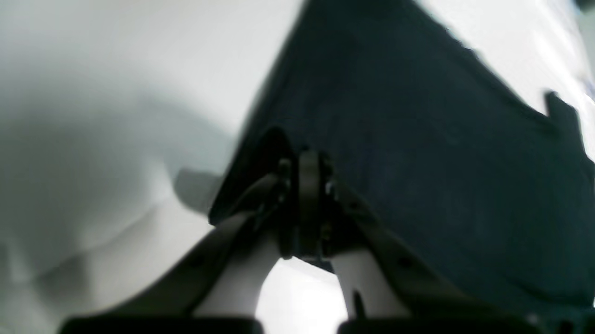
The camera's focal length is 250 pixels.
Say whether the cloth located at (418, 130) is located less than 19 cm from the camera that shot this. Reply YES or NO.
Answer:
NO.
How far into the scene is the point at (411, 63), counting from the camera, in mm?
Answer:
Depth: 286 mm.
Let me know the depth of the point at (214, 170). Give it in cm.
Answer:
17.6 cm.
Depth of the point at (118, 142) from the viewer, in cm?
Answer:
The point at (118, 142) sits about 15.7 cm away.
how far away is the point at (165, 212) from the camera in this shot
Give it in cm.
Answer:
Around 15.8 cm.
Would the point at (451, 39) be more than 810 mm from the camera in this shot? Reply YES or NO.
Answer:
NO.
